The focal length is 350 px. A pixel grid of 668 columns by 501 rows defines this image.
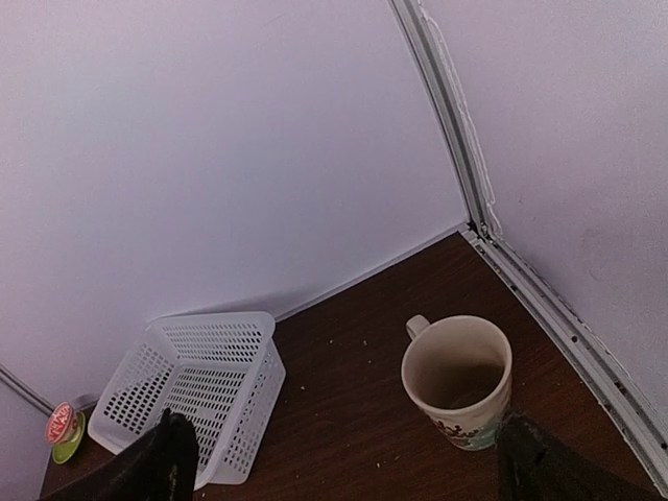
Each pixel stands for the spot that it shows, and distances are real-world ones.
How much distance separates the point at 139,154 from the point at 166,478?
50.7 cm

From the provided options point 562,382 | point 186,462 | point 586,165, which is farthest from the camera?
point 562,382

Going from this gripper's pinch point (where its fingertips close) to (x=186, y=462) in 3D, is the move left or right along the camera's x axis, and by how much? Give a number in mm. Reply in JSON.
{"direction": "left", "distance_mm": 47}

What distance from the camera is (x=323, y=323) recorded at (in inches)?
22.53

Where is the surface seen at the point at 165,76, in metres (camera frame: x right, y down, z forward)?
(-0.244, -0.241, 0.416)

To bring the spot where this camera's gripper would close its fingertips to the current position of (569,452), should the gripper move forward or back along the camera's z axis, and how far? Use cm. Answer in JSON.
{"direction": "back", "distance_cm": 3.1}

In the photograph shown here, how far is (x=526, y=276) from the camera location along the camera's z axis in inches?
18.51

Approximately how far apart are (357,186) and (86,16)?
0.505 metres

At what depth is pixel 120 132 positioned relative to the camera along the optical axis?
17.31 inches

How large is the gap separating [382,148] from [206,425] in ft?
1.704

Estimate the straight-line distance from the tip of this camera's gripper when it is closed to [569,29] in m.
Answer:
0.307

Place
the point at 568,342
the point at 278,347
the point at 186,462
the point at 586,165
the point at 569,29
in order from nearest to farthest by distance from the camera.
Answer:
1. the point at 186,462
2. the point at 569,29
3. the point at 586,165
4. the point at 568,342
5. the point at 278,347

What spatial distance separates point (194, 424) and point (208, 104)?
50.0 cm

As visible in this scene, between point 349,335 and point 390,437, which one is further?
point 349,335

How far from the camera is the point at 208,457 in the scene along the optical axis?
1.444ft

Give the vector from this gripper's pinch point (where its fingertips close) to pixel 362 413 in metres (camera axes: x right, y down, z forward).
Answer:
(0.028, 0.155, 0.322)

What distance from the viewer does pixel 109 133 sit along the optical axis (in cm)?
43.6

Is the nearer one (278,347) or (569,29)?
(569,29)

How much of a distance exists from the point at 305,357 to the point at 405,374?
0.927 feet

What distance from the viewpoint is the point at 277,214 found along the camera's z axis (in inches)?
21.79

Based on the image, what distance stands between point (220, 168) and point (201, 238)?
0.124 meters

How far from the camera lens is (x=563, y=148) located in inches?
11.72

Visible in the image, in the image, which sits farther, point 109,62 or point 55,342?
point 55,342

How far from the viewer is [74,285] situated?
1.787 ft

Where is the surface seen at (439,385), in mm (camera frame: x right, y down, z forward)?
(102, 139, 331)

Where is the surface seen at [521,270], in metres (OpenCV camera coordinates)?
(0.271, 0.033, 0.480)

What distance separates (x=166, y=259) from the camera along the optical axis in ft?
1.822
